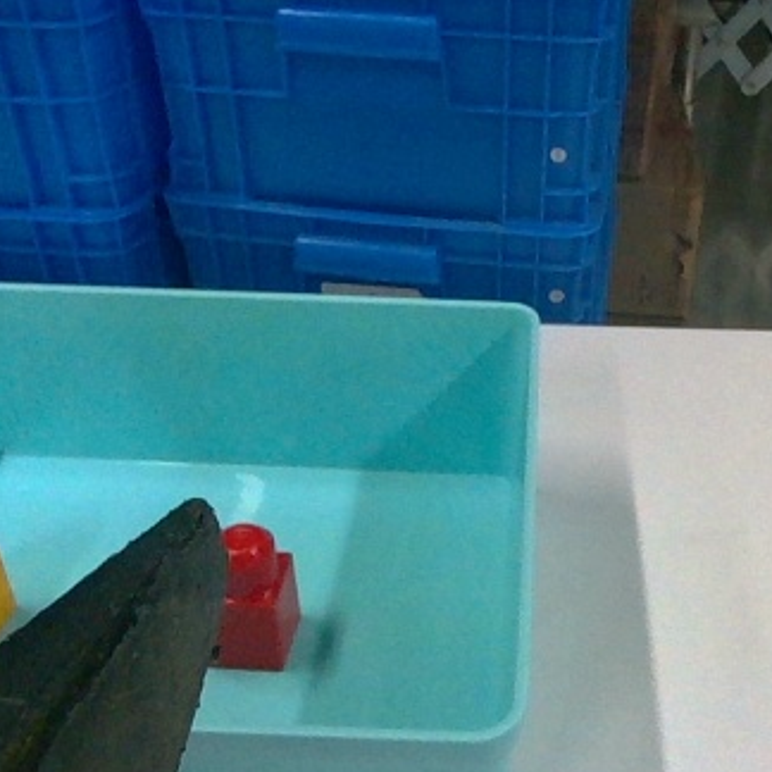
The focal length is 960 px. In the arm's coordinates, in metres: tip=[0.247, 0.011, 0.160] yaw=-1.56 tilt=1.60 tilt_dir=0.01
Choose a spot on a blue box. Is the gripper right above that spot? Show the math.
Blue box: at (468, 735)
Where the gripper would land: below the picture
Offset right in the picture ≈ -0.021 m
Offset up in the picture ≈ 0.088 m
Picture right, in the arm's axes = (cos(yaw), sin(yaw)) = (cos(-1.56), sin(-1.56)) = (0.011, -1.000)
Picture up, in the arm's axes = (-sin(yaw), cos(yaw)) = (1.000, 0.011)
Move = offset right × picture right + offset up × picture up = -0.021 × (0.011, -1.000) + 0.088 × (1.000, 0.011) = (0.088, 0.022) m
Goal = tip + move = (0.247, 0.011) + (0.088, 0.022) = (0.335, 0.033) m
Distance to move = √(0.088² + 0.022²) = 0.091 m
Lined up (within 0.02 m)? 0.091 ≥ 0.02, so no
